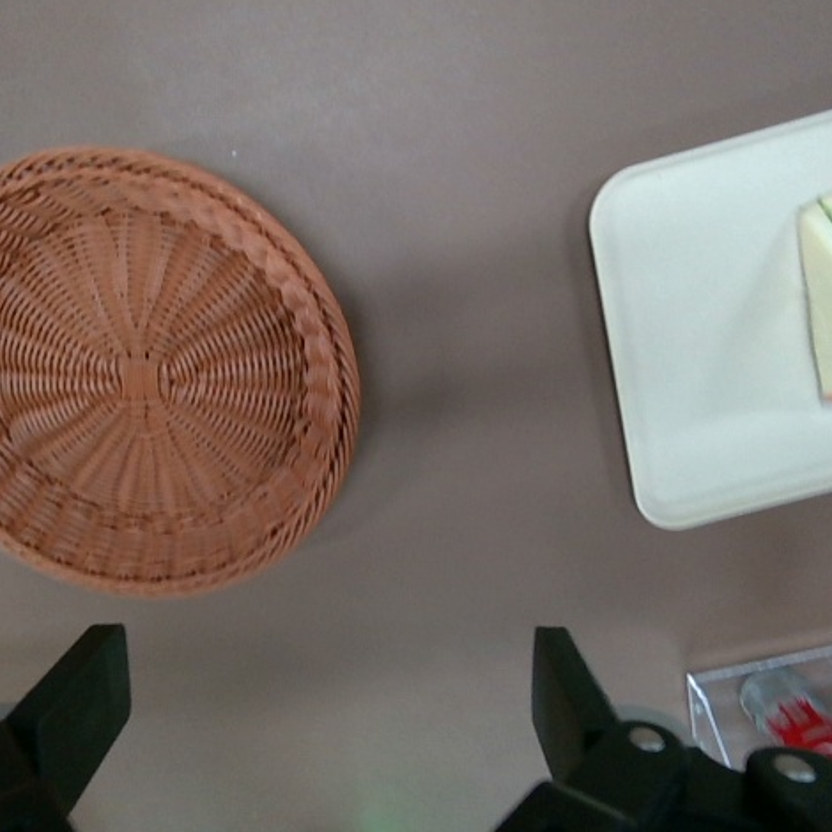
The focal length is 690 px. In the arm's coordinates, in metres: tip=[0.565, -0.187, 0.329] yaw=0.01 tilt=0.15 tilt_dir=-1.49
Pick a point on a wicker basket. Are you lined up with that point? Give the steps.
Wicker basket: pixel (126, 362)
Going straight down, the gripper lands at: (361, 347)
Offset right in the picture ≈ -0.157 m
Offset up in the picture ≈ -0.004 m
Picture right, in the arm's axes = (cos(yaw), sin(yaw)) = (cos(0.01), sin(0.01)) = (1.000, 0.010)
Picture up, in the arm's axes = (-sin(yaw), cos(yaw)) = (-0.010, 1.000)
Move = offset right * picture right + offset up * picture up = -0.157 * (1.000, 0.010) + (-0.004) * (-0.010, 1.000) = (-0.157, -0.006) m
Target = tip + move = (0.565, -0.187) + (-0.157, -0.006) = (0.408, -0.193) m
Length of the move = sqrt((-0.157)^2 + (-0.006)^2) = 0.157 m
Lined up (within 0.02 m)? 0.157 >= 0.02, so no
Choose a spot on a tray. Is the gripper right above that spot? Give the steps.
Tray: pixel (703, 335)
Going straight down, the gripper lands at: (361, 347)
Offset right in the picture ≈ 0.238 m
Offset up in the picture ≈ 0.005 m
Picture right, in the arm's axes = (cos(yaw), sin(yaw)) = (cos(0.01), sin(0.01)) = (1.000, 0.010)
Picture up, in the arm's axes = (-sin(yaw), cos(yaw)) = (-0.010, 1.000)
Move = offset right * picture right + offset up * picture up = 0.238 * (1.000, 0.010) + 0.005 * (-0.010, 1.000) = (0.238, 0.007) m
Target = tip + move = (0.565, -0.187) + (0.238, 0.007) = (0.803, -0.180) m
Length of the move = sqrt(0.238^2 + 0.007^2) = 0.238 m
Lined up (within 0.02 m)? 0.238 >= 0.02, so no
